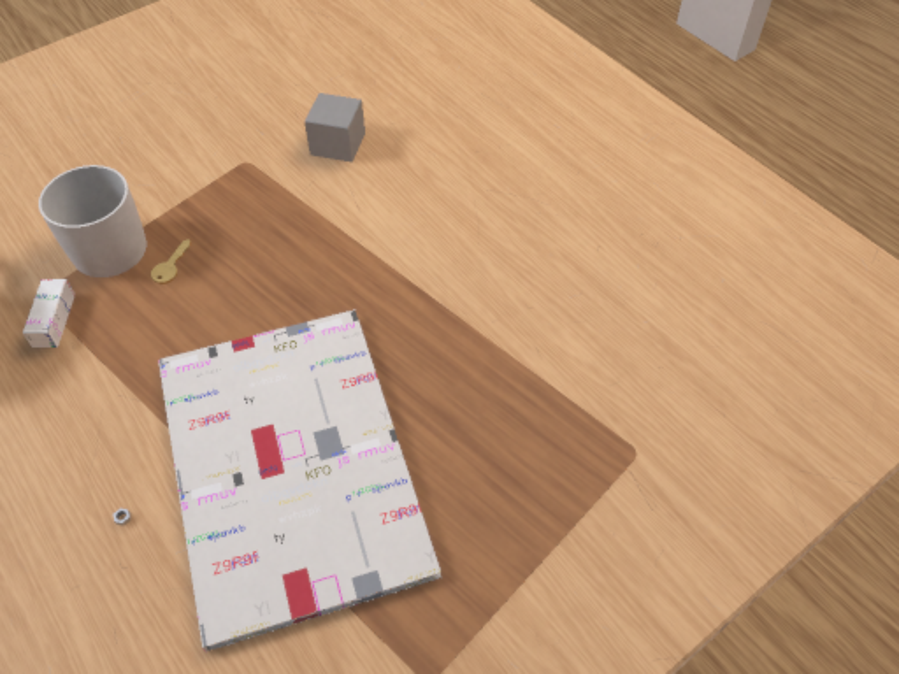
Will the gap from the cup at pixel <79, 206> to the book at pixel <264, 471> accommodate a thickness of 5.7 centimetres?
yes

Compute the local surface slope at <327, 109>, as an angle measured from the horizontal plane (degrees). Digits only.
0

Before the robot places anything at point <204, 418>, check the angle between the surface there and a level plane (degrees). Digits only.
0

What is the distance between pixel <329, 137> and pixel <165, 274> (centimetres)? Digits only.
18.4

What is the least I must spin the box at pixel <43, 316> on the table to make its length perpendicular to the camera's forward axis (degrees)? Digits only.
90

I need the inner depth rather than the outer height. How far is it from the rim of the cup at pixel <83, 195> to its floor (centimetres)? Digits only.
5.6

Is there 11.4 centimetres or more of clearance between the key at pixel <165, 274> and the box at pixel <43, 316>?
no

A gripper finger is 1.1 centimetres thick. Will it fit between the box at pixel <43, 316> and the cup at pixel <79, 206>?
yes

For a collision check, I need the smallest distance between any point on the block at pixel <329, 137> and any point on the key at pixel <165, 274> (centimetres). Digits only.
13.7

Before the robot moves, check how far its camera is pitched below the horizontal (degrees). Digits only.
54

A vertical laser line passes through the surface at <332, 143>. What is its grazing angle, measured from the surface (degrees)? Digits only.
0

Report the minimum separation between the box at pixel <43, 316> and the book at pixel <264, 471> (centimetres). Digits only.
8.3

